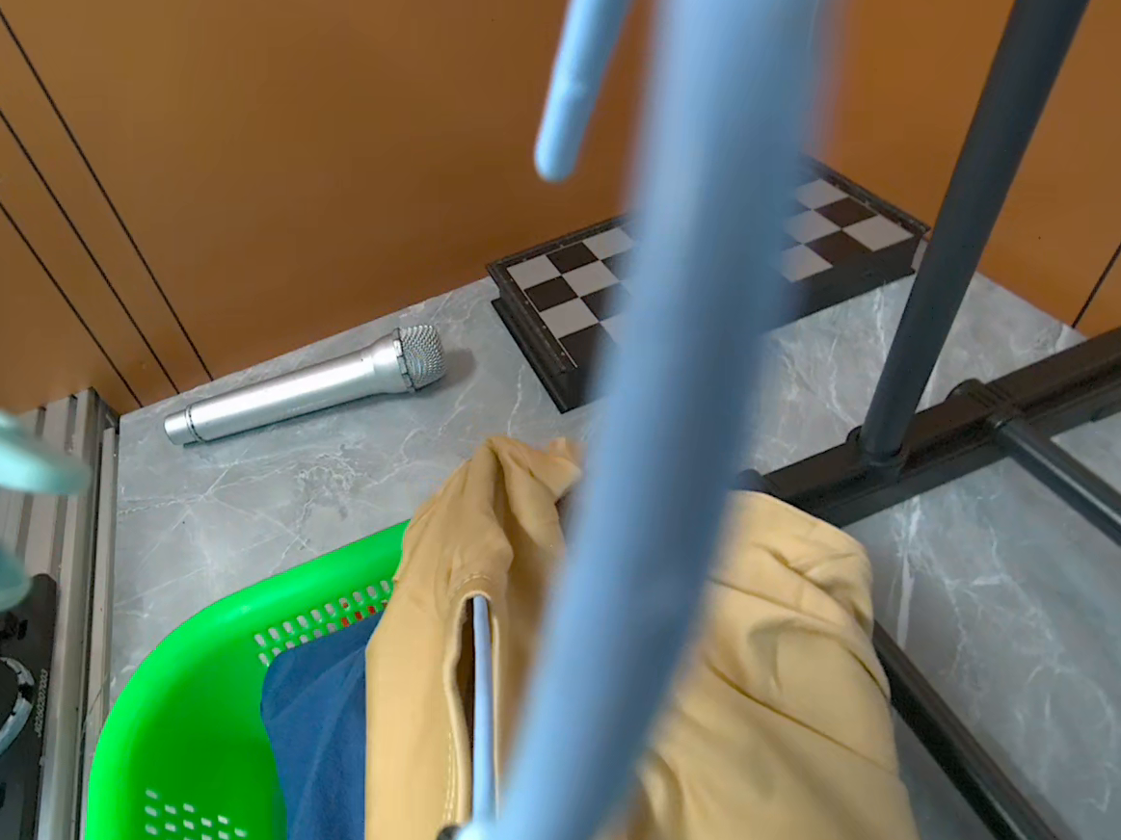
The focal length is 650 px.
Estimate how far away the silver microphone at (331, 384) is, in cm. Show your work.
True size: about 23.3 cm
Opposite edges: (169, 439), (440, 349)
Size in the image = sqrt((440 - 169)^2 + (439 - 349)^2) = 286 px
Distance = focal length * true size / size in the image = 650 * 23.3 / 286 = 53.0 cm
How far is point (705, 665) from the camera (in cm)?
23.1
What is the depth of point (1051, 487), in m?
0.369
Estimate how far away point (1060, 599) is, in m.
0.346
